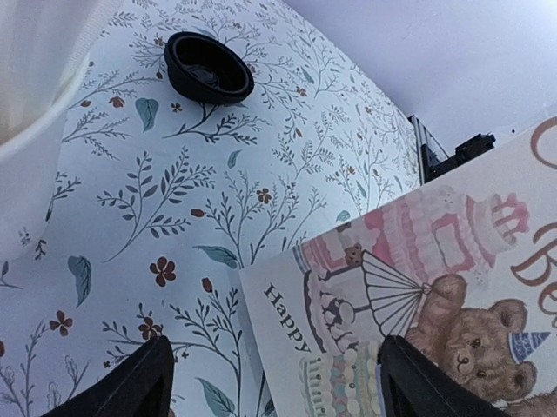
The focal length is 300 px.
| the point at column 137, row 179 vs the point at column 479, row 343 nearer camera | point at column 479, row 343 |
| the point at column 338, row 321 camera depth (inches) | 5.6 |
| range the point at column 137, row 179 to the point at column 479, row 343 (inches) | 8.3 |
